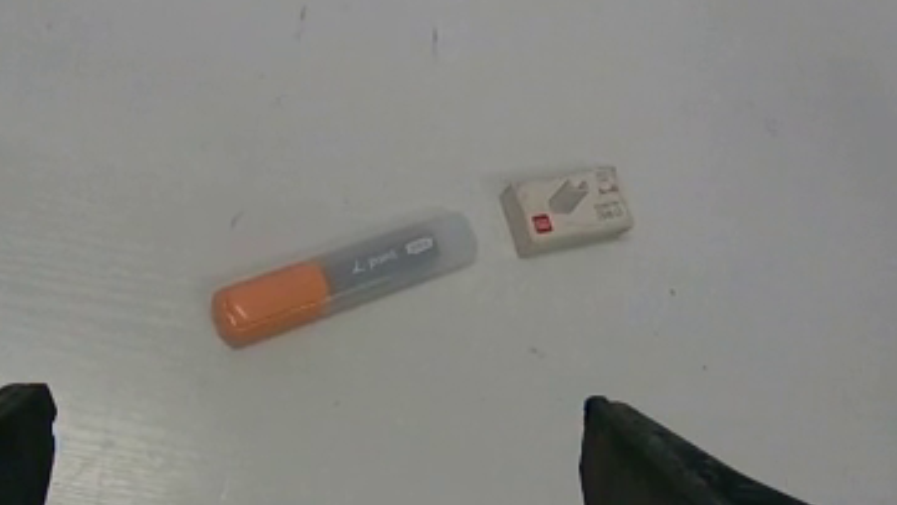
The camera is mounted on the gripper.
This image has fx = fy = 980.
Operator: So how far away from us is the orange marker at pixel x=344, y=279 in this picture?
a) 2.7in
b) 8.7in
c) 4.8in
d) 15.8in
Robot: d
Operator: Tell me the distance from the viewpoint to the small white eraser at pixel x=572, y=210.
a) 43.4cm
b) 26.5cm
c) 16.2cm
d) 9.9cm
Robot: a
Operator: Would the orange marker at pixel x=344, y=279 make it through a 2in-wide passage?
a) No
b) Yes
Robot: b
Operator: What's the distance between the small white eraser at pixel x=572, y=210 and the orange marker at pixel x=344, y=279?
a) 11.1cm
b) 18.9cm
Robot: a
